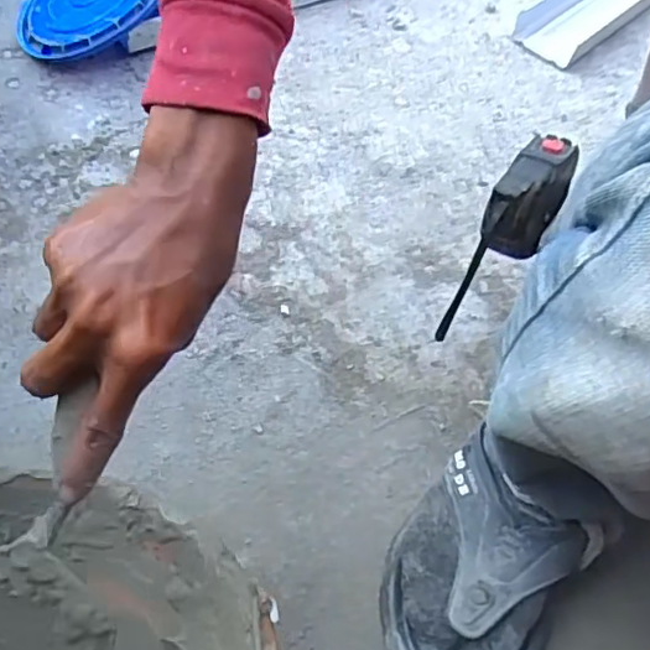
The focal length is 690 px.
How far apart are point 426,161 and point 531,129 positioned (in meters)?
0.13

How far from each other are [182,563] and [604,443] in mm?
286

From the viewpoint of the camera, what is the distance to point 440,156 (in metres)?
0.75

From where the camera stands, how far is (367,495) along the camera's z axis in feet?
1.83

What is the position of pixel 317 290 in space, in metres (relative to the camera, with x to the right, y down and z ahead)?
(-0.011, -0.032, 0.653)

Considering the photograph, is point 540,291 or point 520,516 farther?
point 520,516

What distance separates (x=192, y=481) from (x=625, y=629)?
32.5 centimetres

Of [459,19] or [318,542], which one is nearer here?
[318,542]

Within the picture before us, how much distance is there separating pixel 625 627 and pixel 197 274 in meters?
0.41

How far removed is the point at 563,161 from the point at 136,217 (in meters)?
0.31

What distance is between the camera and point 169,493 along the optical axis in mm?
537

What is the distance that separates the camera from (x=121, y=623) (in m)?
0.44

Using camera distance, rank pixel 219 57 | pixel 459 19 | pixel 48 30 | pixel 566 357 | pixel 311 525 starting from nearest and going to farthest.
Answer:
pixel 566 357
pixel 219 57
pixel 311 525
pixel 48 30
pixel 459 19

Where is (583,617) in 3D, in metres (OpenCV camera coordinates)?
(0.176, 0.207, 0.526)

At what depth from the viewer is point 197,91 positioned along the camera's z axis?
310mm

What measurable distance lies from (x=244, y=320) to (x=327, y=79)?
0.34 m

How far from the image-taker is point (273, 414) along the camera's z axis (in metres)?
0.59

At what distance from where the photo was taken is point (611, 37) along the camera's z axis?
869 millimetres

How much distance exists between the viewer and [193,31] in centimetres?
31.1

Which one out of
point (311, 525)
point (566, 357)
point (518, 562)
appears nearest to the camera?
point (566, 357)

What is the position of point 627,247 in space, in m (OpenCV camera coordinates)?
(0.081, -0.021, 0.209)

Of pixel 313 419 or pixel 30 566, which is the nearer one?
pixel 30 566

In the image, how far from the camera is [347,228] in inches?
27.20
